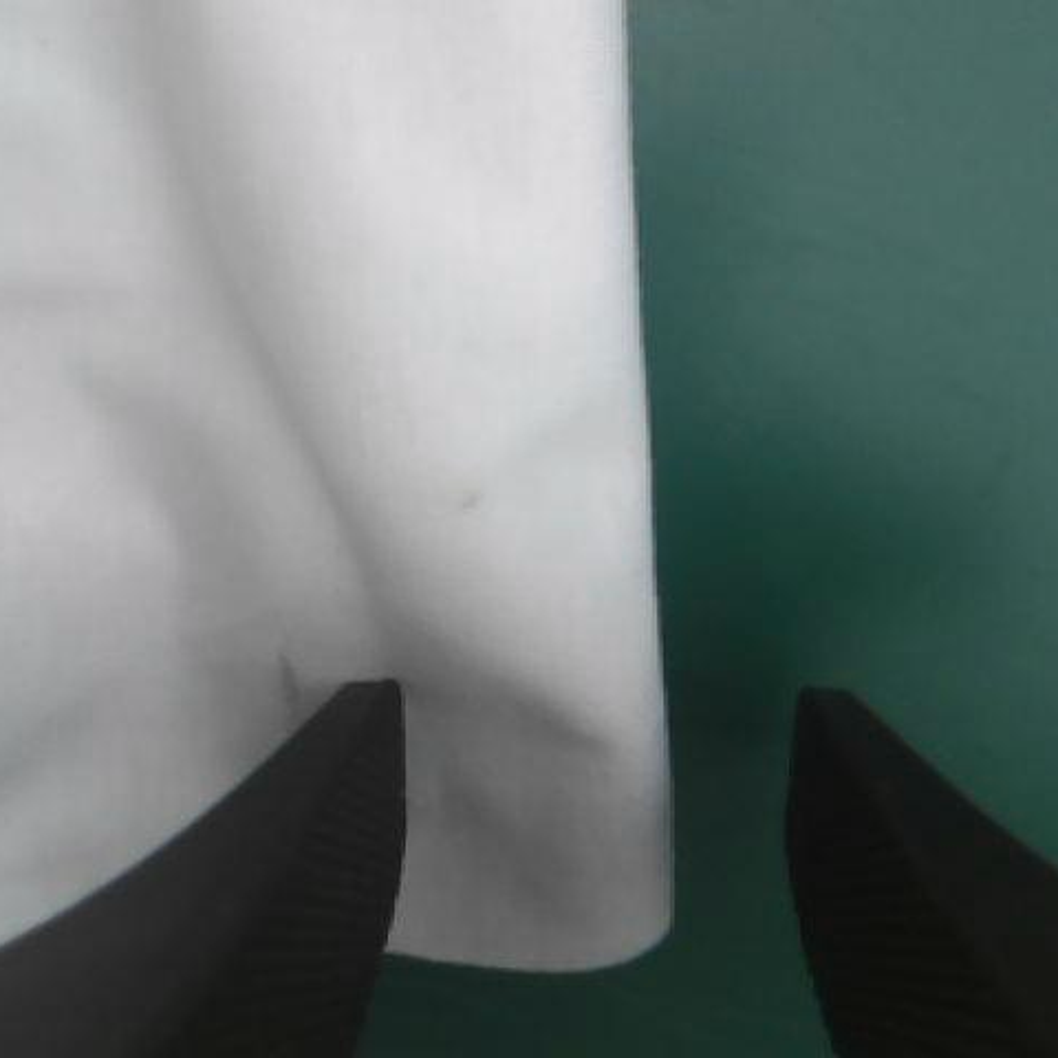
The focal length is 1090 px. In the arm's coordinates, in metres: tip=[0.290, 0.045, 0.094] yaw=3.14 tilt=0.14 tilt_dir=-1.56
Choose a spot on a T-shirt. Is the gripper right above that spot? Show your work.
T-shirt: at (236, 397)
Going straight down, the gripper lands at: (595, 755)
Gap right in the picture ≈ -0.042 m
Gap up in the picture ≈ 0.039 m
Picture right, in the arm's axes = (cos(yaw), sin(yaw)) = (cos(3.14), sin(3.14)) = (-1.000, 0.002)
Picture up, in the arm's axes = (-sin(yaw), cos(yaw)) = (-0.002, -1.000)
Move = gap right · picture right + gap up · picture up = -0.042 · (-1.000, 0.002) + 0.039 · (-0.002, -1.000) = (0.042, -0.039) m
Target = tip + move = (0.290, 0.045) + (0.042, -0.039) = (0.332, 0.006) m
Distance to move = √(0.042² + (-0.039)²) = 0.057 m
Lined up (within 0.02 m)? 0.057 ≥ 0.02, so no
